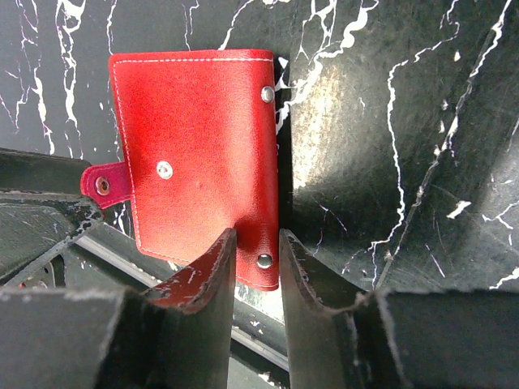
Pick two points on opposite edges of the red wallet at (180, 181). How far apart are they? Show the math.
Actual size ≈ 10.3 cm
Opposite edges: (180, 52), (180, 262)
Size in pixels = 262 - 52 = 210 px
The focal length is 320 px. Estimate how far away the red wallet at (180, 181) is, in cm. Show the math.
Distance from the camera = focal length * actual size / size in pixels = 320 * 10.3 / 210 = 15.7 cm
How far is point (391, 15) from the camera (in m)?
0.107
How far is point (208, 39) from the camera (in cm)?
14.3
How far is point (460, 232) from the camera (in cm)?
11.6
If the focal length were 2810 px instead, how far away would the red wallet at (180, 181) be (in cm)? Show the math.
Distance from the camera = focal length * actual size / size in pixels = 2810 * 10.3 / 210 = 137.8 cm
